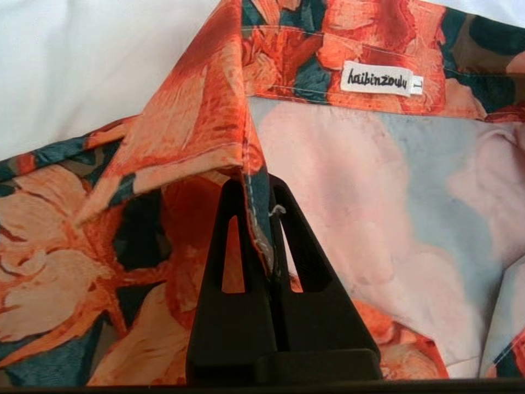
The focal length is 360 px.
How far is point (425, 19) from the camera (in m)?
0.19
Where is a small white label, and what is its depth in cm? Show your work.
Position in the image: (377, 79)
Endpoints: (380, 93), (383, 65)
Span in the image = sqrt((383 - 380)^2 + (93 - 65)^2) = 28 px
True span: about 1.4 cm
Depth = focal length * true span / span in the image = 360 * 1.4 / 28 = 18.0 cm
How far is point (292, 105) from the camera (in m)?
0.18
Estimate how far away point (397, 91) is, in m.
0.19
